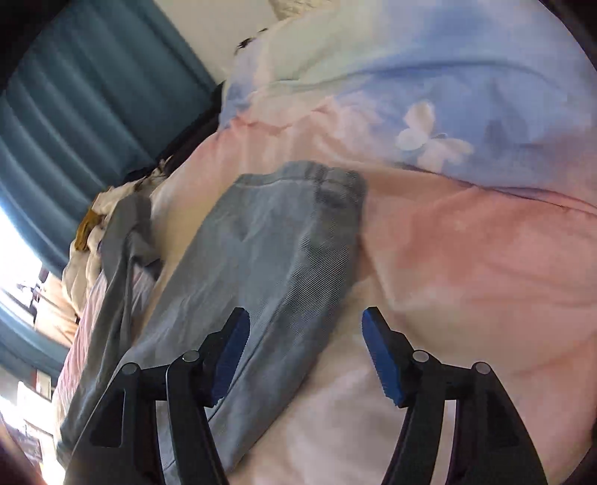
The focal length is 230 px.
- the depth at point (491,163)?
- 11.6cm.
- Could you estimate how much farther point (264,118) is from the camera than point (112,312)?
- Something like 12.5cm.
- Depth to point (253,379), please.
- Depth: 14.0cm.
